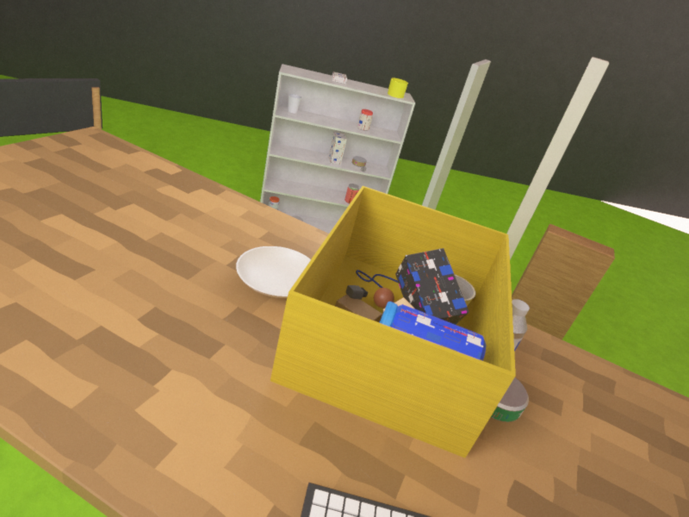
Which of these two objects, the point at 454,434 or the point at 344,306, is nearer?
the point at 454,434

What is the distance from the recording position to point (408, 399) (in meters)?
0.639

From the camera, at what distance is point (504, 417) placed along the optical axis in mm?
724

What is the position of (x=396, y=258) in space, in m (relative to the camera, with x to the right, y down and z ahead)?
(0.110, -0.001, 0.994)

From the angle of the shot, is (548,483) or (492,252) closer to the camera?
(548,483)

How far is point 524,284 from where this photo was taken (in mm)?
2078

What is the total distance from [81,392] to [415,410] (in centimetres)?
44.3

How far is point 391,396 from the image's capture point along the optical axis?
645 mm

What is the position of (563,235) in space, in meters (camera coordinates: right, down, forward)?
(0.903, -0.094, 1.934)

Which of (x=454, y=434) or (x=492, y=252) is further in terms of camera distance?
(x=492, y=252)

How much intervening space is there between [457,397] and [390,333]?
126 millimetres

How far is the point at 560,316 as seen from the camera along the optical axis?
81.42 inches

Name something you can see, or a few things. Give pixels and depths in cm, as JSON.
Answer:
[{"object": "ball", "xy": [383, 297], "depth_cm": 87.6}, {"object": "plug", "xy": [356, 292], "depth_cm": 82.7}, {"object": "bowl", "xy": [271, 270], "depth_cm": 92.0}, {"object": "box", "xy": [431, 285], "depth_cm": 77.2}]

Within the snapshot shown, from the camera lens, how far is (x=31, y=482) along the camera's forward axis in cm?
137.6

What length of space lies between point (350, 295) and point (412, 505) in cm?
35.5

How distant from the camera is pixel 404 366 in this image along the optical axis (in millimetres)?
613

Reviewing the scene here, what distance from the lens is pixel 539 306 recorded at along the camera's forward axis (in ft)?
6.857

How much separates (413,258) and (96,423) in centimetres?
51.5
